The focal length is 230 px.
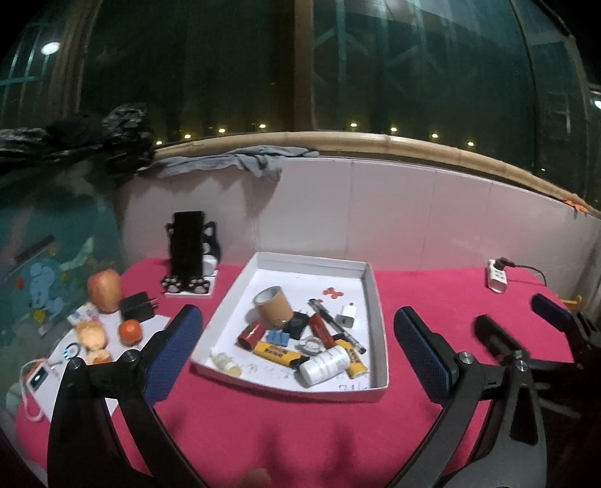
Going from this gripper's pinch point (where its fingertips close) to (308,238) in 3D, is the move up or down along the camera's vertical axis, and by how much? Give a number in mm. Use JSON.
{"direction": "up", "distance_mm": 52}

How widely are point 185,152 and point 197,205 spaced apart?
0.128m

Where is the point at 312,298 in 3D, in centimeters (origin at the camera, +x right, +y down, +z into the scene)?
(2.8, 9.7, 42.0)

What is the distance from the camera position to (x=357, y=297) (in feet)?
1.446

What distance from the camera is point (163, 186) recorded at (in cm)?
46.1

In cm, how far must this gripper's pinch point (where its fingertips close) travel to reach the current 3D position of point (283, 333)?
22.9

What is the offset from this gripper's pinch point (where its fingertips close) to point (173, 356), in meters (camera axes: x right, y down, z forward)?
(-0.050, 0.010, -0.055)

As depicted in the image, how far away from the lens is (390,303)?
1.385 ft

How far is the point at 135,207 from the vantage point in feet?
1.577

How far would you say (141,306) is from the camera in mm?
335

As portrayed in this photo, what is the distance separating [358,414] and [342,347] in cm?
9.6

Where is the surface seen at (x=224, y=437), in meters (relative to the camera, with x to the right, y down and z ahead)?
(-0.084, 0.222, 0.191)

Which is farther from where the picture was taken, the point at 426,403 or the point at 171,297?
the point at 171,297

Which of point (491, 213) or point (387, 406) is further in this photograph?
point (491, 213)

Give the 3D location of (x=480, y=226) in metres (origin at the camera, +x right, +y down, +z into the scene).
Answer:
(0.485, -0.051, 0.472)

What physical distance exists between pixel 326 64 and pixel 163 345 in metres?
0.724

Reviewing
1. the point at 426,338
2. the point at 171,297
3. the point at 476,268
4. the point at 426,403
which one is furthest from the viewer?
the point at 476,268

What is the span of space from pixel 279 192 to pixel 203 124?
323mm

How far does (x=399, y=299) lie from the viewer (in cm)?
43.2

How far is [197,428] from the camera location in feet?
0.638

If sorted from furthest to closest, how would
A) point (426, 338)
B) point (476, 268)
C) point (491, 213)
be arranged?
point (476, 268), point (491, 213), point (426, 338)

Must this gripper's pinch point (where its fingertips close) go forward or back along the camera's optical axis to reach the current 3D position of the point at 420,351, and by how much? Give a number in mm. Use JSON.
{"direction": "back", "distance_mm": 51}

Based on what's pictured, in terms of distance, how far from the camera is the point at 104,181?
0.389 m

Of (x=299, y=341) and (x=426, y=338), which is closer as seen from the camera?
(x=426, y=338)

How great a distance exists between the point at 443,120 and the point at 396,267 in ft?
1.664

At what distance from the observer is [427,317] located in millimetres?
376

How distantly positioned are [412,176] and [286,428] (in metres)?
0.502
